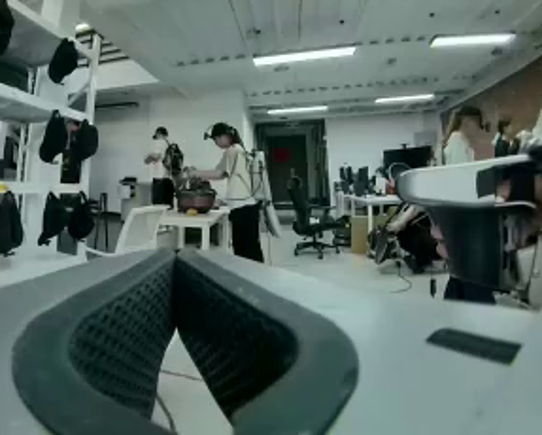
Question: does the spot at (89, 144) sit closer to the lens than the spot at (354, 14) does
[1] Yes
[2] No
Answer: 1

Question: whats closer to the camera the spot at (282, 27) or the spot at (388, 133)
[1] the spot at (282, 27)
[2] the spot at (388, 133)
Answer: 1

Question: What is the direct line distance between the spot at (180, 267) and the spot at (16, 70)?
[1] 5.76 metres
[2] 1.60 metres
[3] 3.03 metres
Answer: 2

